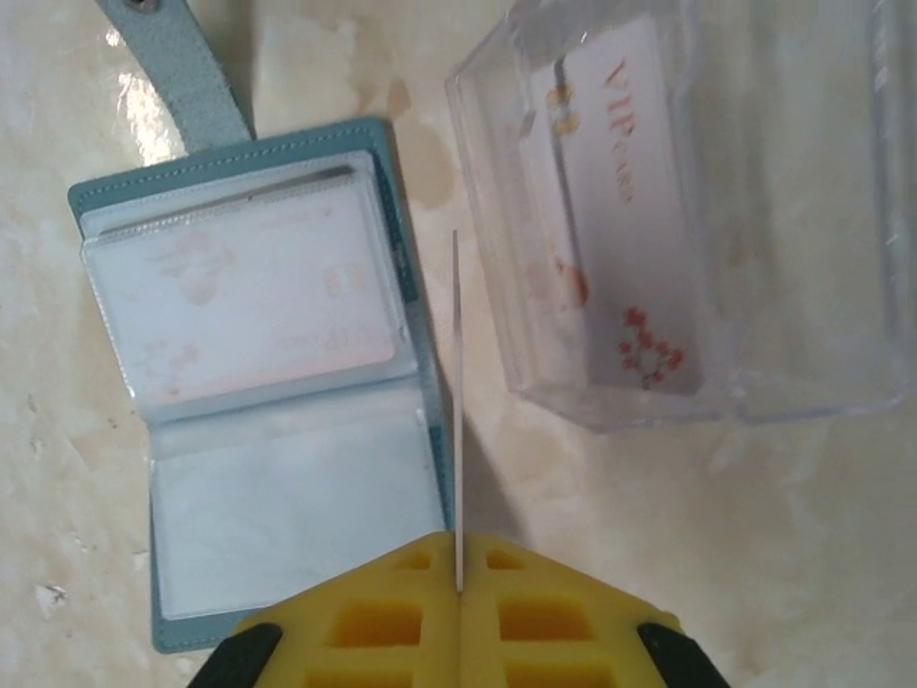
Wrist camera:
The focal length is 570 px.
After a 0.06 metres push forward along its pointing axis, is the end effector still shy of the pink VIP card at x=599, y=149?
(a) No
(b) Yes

b

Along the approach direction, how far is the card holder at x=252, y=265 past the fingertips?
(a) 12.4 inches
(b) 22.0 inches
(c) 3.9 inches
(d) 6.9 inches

c

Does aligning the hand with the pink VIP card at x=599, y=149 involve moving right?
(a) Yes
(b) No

a

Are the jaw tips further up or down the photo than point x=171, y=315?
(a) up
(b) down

b

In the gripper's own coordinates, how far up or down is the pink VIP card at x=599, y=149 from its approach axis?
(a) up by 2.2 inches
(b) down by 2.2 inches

a

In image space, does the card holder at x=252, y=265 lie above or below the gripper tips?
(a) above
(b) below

a

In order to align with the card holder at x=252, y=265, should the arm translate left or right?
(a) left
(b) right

a

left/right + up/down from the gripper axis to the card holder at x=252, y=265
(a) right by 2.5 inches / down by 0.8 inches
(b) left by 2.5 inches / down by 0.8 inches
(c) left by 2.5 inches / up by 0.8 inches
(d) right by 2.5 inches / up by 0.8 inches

c

